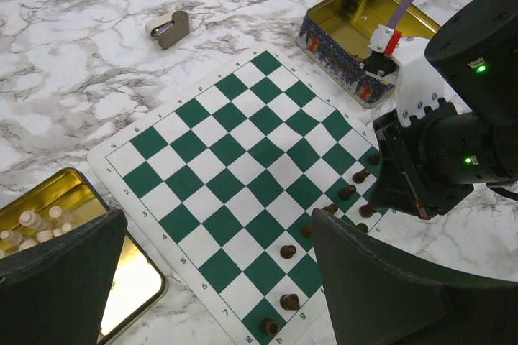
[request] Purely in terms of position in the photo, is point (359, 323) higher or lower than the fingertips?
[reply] lower
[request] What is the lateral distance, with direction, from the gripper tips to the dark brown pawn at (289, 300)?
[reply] right 67 mm
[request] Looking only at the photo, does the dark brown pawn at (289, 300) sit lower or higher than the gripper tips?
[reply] lower
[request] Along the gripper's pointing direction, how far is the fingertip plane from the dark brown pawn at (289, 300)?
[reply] 28 mm
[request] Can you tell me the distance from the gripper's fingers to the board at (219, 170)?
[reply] 259 mm
